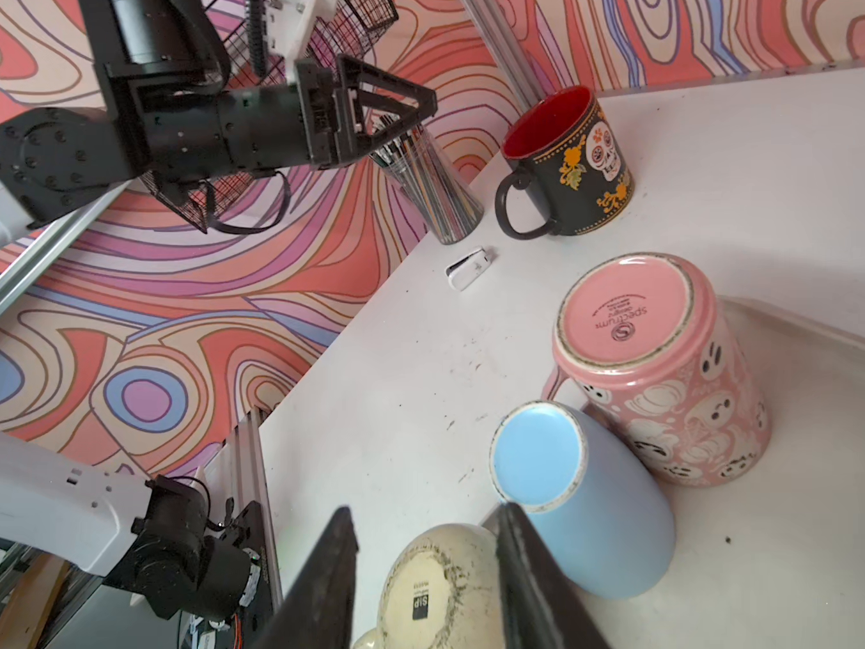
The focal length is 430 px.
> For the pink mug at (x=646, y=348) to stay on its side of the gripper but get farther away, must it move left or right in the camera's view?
Right
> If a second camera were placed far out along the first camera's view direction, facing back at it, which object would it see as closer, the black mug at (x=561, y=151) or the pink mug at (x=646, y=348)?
The black mug
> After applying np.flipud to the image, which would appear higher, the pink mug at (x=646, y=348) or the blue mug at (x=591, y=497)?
The blue mug
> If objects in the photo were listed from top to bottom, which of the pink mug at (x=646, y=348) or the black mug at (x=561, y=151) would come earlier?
The black mug
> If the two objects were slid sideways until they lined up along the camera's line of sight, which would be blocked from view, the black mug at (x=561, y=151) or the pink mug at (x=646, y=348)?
The black mug
